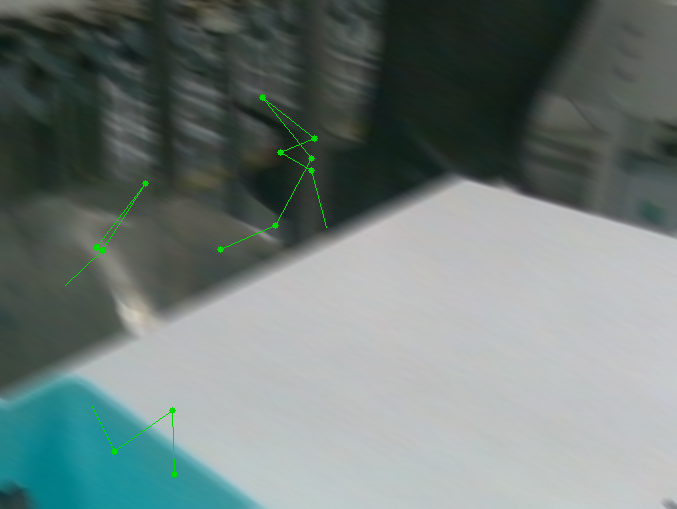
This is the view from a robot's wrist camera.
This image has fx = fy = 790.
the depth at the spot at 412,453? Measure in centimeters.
approx. 50.1 centimetres
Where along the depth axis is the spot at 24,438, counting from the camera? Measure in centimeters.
approx. 36.7 centimetres
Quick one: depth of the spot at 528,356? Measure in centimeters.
approx. 60.9 centimetres
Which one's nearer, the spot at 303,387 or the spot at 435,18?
the spot at 303,387
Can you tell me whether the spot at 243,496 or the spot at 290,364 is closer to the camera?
the spot at 243,496
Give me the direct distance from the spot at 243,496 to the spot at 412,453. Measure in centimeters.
approx. 21.7 centimetres
